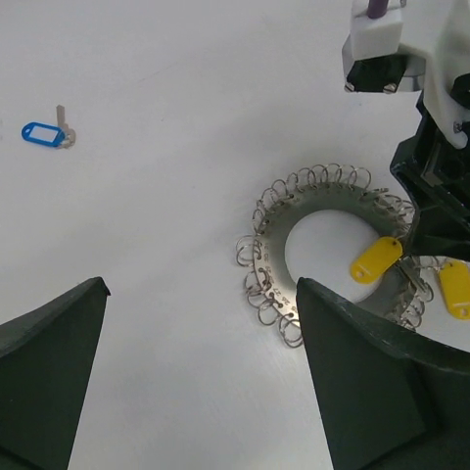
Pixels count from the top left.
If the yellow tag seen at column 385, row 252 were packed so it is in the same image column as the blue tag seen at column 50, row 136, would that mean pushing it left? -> Yes.
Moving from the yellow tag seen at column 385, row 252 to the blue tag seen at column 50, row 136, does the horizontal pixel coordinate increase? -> No.
